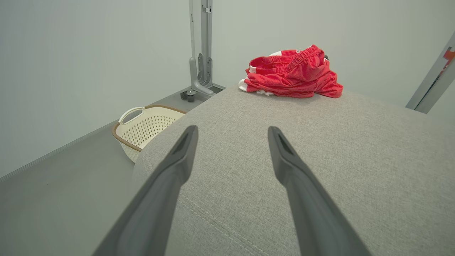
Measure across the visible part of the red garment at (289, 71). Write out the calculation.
Physical size ≈ 19.3 cm
Endpoints: (246, 72), (332, 71)
Size in pixels = √((332 - 246)² + (72 - 71)²) = 86 px
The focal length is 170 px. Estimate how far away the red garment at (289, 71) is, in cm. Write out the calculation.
Distance = focal length × physical size / size in pixels = 170 × 19.3 / 86 = 38.2 cm
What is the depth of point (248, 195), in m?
0.217
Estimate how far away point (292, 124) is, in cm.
31.5
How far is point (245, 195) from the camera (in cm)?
21.7
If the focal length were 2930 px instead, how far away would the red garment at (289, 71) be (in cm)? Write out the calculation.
Distance = focal length × physical size / size in pixels = 2930 × 19.3 / 86 = 657.5 cm
